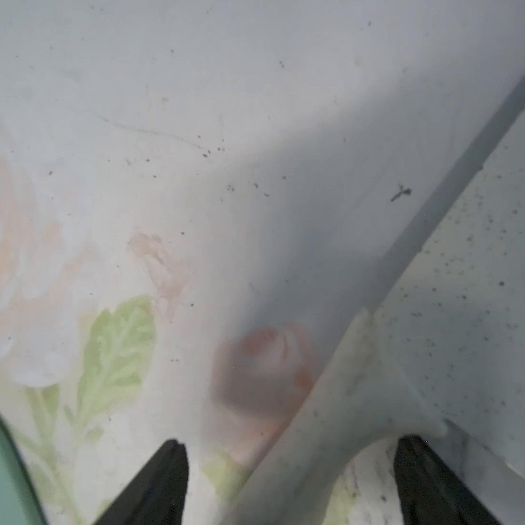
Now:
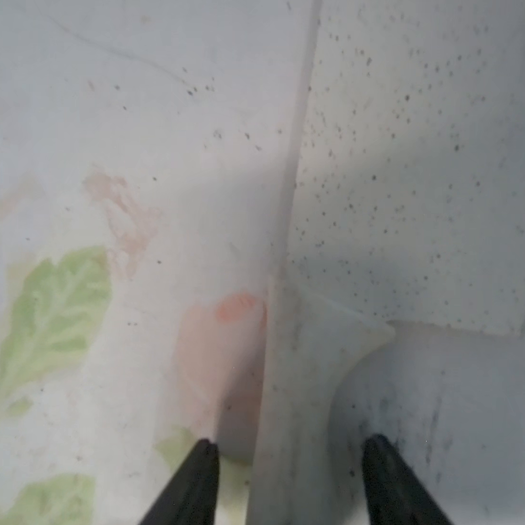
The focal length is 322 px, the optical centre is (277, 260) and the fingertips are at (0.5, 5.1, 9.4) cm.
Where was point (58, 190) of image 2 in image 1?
[110, 251]
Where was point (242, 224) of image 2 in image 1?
[259, 265]
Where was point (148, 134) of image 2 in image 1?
[174, 196]
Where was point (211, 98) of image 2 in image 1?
[223, 157]
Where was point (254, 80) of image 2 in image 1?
[258, 135]
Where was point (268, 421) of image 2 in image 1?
[295, 436]
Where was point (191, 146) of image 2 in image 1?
[209, 201]
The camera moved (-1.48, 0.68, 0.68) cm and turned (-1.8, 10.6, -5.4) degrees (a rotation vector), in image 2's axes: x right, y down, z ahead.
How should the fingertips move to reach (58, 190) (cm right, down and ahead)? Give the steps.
In image 1: (110, 251)
Lens distortion: small
Corrected for the turn = (110, 251) rotated by (1.8, -10.6, 5.4) degrees = (27, 218)
Parallax in x = 27 - 58 = -31 px
Pixels from centre = 27 - 277 = -250 px
Depth = (focal length * move right - pixels from centre * move ahead) / parallax = (322 * (-1.48) - (-250) * 0.68) / (-31) = (-476.56 - (-170)) / (-31) = -306.56 / (-31) = 9.9 cm
Right of the camera: about -6.7 cm
Down from the camera: about -2.0 cm
Offset = (right, down, depth) - fingertips = (-6.7, -2.0, 9.9) - (0.5, 5.1, 9.4) = (-7.2, -7.1, 0.5) cm
Would closing now pinch that exact spot? no
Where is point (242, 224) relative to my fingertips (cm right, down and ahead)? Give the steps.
In image 1: (259, 265)
Lens distortion: small
Corrected for the turn = (259, 265) rotated by (1.8, -10.6, 5.4) degrees = (198, 250)
Parallax in x = 198 - 242 = -44 px
Pixels from centre = 198 - 277 = -79 px
Depth = (focal length * move right - pixels from centre * move ahead) / parallax = (322 * (-1.48) - (-79) * 0.68) / (-44) = (-476.56 - (-53.72)) / (-44) = -422.84 / (-44) = 9.6 cm
Right of the camera = (x - centre x) * depth / focal length = (242 - 277) * 9.6 / 322 = -1.0 cm
Down from the camera = (y - centre y) * depth / focal length = (224 - 260) * 9.6 / 322 = -1.1 cm
Offset = (right, down, depth) - fingertips = (-1.0, -1.1, 9.6) - (0.5, 5.1, 9.4) = (-1.5, -6.2, 0.2) cm
Would closing now pinch that exact spot? no
